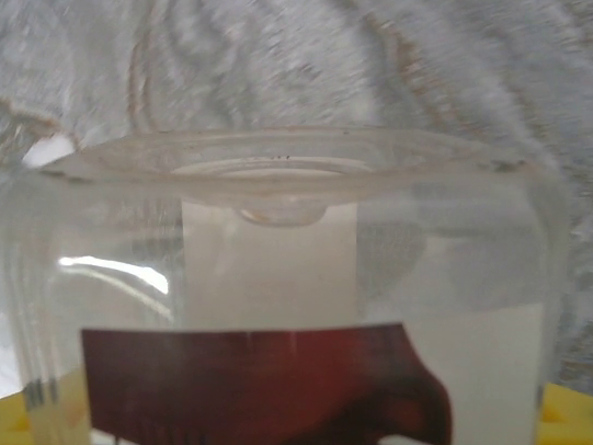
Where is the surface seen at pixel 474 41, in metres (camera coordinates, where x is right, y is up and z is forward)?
(0.081, 0.083, 0.195)

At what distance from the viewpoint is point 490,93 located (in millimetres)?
194

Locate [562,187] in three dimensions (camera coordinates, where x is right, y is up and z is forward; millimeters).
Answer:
(120, 16, 196)

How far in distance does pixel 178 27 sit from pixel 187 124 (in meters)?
0.042

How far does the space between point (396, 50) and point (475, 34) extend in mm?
39

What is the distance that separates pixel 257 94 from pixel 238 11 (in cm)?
3.8

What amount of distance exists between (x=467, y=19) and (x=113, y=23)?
0.514 ft

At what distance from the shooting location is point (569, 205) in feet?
0.641

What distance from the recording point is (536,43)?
199 millimetres

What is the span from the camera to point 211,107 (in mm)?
174

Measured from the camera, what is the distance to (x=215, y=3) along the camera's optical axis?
178 mm

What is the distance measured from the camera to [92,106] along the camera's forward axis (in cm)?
16.7

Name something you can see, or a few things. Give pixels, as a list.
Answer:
- clear bottle [268,274]

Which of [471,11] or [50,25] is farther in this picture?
[471,11]

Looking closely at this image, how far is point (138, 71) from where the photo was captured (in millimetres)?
171

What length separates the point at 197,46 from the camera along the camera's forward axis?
0.575ft

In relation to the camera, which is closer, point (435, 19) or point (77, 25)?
point (77, 25)

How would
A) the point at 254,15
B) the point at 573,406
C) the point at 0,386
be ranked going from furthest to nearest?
the point at 254,15 → the point at 0,386 → the point at 573,406
